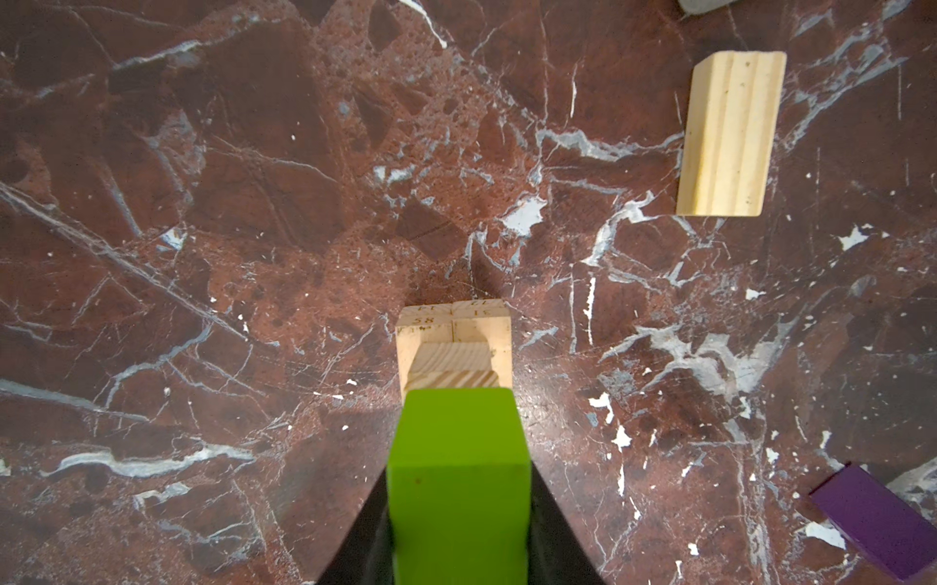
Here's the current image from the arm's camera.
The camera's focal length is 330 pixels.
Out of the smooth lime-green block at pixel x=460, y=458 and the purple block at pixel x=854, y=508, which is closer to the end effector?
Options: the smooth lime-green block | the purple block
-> the smooth lime-green block
